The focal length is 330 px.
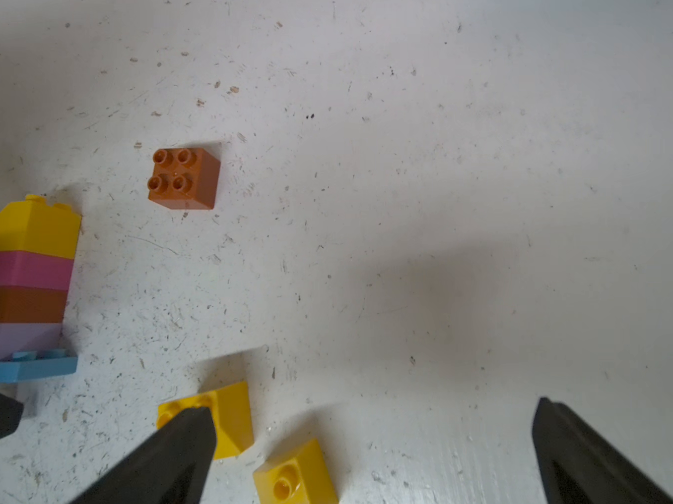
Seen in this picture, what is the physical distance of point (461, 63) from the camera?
0.678 ft

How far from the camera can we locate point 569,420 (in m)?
0.08

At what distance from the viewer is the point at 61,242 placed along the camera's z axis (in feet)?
0.78

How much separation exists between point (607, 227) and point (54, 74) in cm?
41.4

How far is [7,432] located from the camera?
0.685ft

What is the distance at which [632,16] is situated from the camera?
18.5cm

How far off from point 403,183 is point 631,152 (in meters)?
0.13

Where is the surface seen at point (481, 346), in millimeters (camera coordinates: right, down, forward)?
(78, 47, 173)

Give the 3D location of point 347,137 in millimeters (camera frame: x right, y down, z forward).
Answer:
(8, -70, 216)

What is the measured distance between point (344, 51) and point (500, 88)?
0.355 feet

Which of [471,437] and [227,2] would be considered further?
[227,2]

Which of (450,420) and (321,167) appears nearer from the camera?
(450,420)

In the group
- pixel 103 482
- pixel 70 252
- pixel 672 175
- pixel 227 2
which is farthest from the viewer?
pixel 227 2

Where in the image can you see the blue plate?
[28, 367]

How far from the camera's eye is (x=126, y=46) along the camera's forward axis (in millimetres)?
279

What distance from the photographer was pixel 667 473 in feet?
0.47

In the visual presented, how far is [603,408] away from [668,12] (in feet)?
0.73

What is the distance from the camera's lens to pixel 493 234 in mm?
182
